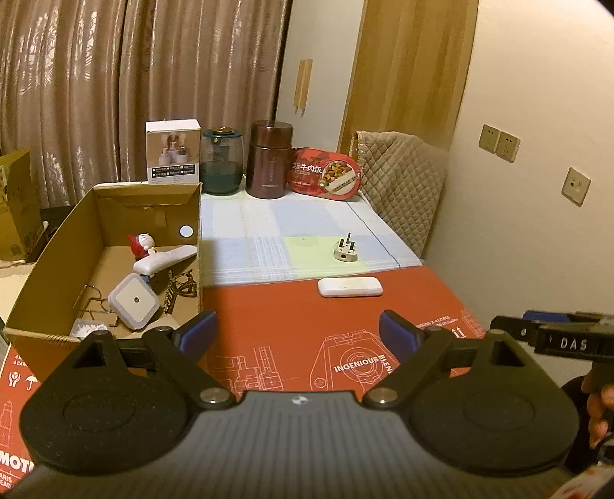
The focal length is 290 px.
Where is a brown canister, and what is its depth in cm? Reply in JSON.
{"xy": [269, 158], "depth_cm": 70.2}
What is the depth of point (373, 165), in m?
0.884
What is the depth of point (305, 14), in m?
1.013
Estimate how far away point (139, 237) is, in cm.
44.9
